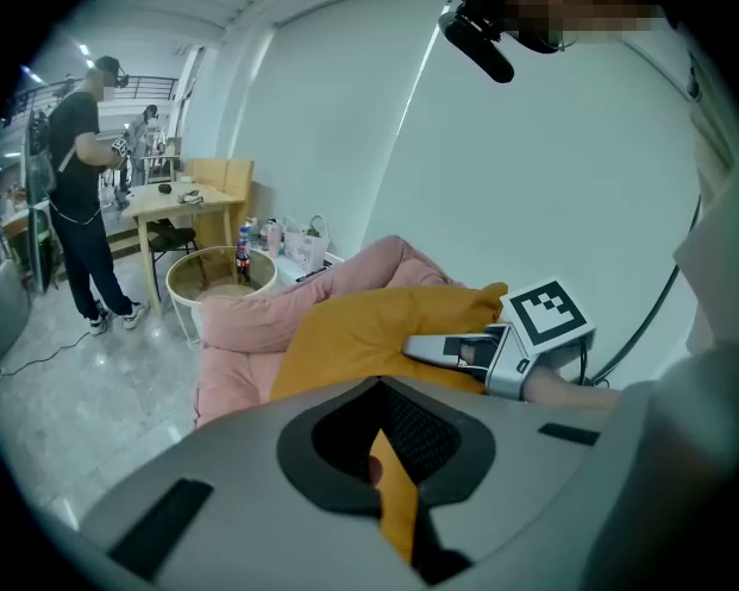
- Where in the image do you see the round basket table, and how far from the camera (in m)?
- x=218, y=276, 1.125 metres
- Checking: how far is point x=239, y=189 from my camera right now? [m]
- 1.004 metres
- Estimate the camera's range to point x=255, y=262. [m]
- 1.062 metres
